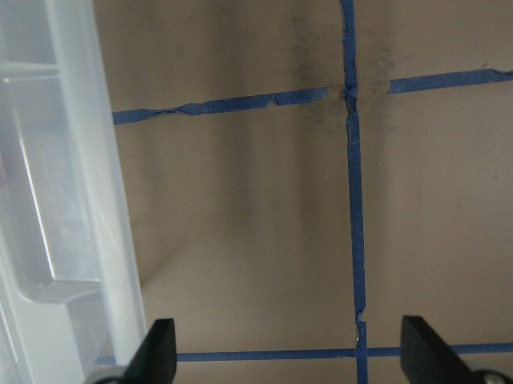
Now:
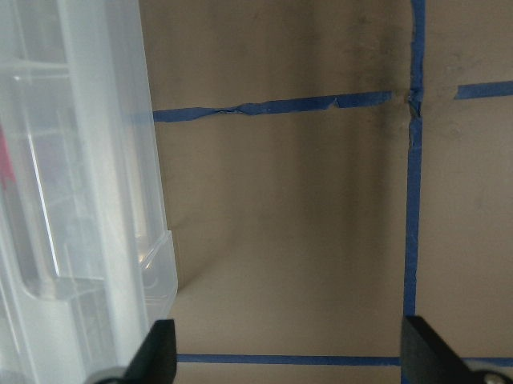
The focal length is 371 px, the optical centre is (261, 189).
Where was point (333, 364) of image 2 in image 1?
[290, 358]
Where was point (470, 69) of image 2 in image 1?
[401, 63]
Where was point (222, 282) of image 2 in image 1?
[177, 281]
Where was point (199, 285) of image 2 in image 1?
[154, 285]
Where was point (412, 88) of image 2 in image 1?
[346, 84]
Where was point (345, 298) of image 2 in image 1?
[297, 292]
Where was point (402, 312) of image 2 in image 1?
[354, 304]
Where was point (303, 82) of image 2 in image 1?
[241, 82]
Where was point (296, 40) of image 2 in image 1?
[231, 40]
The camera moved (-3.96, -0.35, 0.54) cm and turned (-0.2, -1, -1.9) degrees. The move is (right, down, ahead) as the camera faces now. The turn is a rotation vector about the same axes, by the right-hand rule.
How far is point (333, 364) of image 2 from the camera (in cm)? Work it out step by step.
In image 1: (290, 358)
Lens distortion: small
With the camera's turn undone = (290, 358) rotated by (0.2, 1, 1.9) degrees = (291, 358)
Shift in x = 291 - 333 = -42 px
Pixels from centre = 291 - 261 = 30 px
Depth = (focal length * move right - pixels from centre * move ahead) / shift = (371 * (-3.96) - 30 * 0.54) / (-42) = (-1469.16 - 16.2) / (-42) = -1485.36 / (-42) = 35.4 cm
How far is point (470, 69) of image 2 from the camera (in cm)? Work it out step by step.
In image 1: (401, 63)
Lens distortion: small
With the camera's turn undone = (401, 63) rotated by (0.2, 1, 1.9) degrees = (413, 66)
Shift in x = 413 - 470 = -57 px
Pixels from centre = 413 - 261 = 152 px
Depth = (focal length * move right - pixels from centre * move ahead) / shift = (371 * (-3.96) - 152 * 0.54) / (-57) = (-1469.16 - 82.08) / (-57) = -1551.24 / (-57) = 27.2 cm
